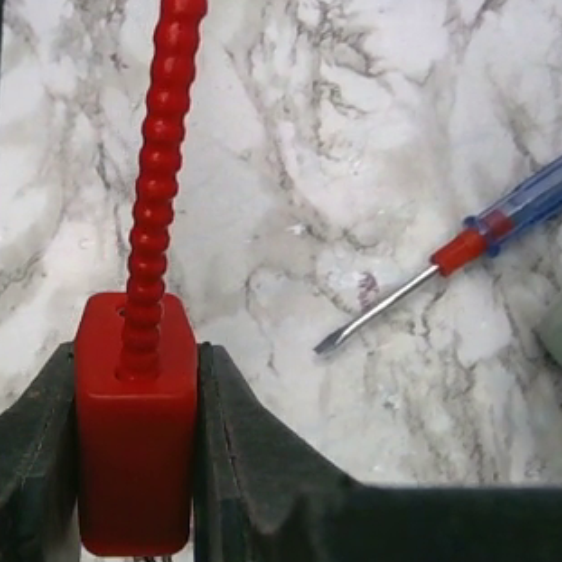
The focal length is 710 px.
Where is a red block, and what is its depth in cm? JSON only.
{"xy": [136, 421], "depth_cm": 10.1}
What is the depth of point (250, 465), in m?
0.084
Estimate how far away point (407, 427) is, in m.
0.340
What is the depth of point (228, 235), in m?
0.385
